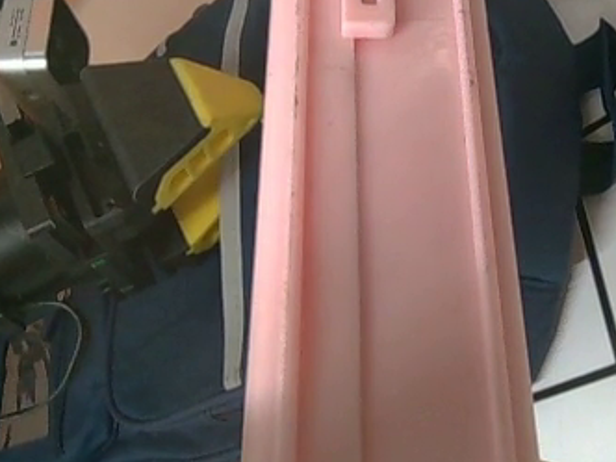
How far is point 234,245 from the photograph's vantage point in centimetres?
32.0

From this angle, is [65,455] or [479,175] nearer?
[479,175]

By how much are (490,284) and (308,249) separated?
0.72 inches

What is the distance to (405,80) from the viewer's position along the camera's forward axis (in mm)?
82

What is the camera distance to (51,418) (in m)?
0.430

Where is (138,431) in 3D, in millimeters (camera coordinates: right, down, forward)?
(-80, 96, 358)

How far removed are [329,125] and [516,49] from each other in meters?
0.205

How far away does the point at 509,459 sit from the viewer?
2.51 inches

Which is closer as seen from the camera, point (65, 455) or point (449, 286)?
point (449, 286)

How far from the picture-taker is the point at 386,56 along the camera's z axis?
0.084 meters

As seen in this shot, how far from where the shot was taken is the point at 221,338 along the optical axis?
32.2cm

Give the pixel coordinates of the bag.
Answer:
[154, 377]

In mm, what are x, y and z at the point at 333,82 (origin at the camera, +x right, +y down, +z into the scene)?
(3, -16, 82)

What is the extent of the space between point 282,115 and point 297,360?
0.027 m

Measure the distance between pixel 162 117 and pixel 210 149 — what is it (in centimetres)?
2.2

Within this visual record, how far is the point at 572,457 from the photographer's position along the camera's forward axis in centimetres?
26.4

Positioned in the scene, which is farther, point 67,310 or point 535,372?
point 67,310

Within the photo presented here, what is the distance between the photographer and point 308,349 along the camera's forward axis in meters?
0.068

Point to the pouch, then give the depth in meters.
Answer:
[386,247], 0.073 meters
